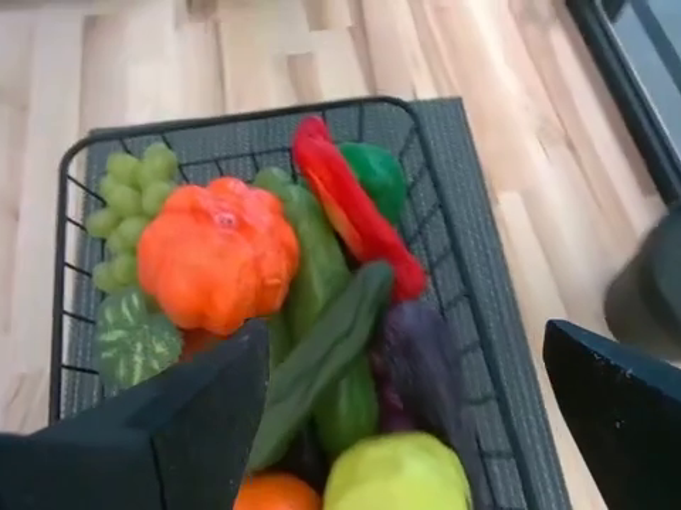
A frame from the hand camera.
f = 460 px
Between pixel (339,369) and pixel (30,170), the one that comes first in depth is pixel (339,369).
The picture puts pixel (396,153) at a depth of 428 mm.
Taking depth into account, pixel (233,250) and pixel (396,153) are 252 mm apart.
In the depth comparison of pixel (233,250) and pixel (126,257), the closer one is pixel (233,250).
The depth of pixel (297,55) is 480 mm.
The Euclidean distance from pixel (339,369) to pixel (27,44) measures 492 mm.
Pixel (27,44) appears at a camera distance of 488 mm.
